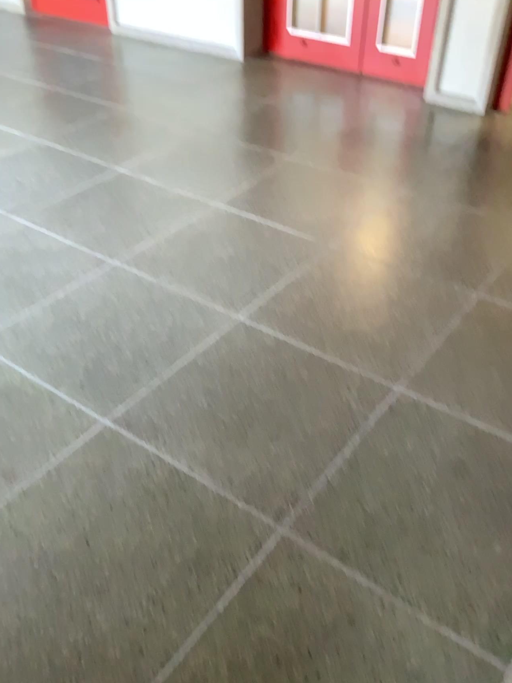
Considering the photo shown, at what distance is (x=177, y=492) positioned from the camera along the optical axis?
179cm

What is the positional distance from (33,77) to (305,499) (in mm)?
4353

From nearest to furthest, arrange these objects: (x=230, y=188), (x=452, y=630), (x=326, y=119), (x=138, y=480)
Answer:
(x=452, y=630), (x=138, y=480), (x=230, y=188), (x=326, y=119)

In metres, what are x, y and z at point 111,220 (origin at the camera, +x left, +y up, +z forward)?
(0.69, 0.58, 3.07)

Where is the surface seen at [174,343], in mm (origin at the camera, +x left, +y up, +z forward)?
(298, -7, 2324)

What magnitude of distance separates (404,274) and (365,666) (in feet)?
5.51

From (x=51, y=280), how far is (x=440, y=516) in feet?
5.85

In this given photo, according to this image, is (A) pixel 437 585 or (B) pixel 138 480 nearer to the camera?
(A) pixel 437 585

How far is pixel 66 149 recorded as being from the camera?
3.81m

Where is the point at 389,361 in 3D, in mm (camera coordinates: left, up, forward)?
(-469, -70, 2249)

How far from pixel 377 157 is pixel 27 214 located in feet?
6.45

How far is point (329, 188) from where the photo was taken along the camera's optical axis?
338cm

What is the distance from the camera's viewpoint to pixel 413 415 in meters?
2.04

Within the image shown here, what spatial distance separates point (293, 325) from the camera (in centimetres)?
241

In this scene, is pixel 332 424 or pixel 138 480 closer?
pixel 138 480

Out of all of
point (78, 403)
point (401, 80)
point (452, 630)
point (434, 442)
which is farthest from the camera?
point (401, 80)

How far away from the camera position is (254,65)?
489 centimetres

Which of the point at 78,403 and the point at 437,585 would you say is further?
the point at 78,403

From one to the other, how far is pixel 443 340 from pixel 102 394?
1.23m

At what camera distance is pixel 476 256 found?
9.32ft

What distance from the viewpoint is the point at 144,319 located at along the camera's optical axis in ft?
7.99

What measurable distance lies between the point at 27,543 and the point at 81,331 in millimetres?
909

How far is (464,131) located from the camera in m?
4.14
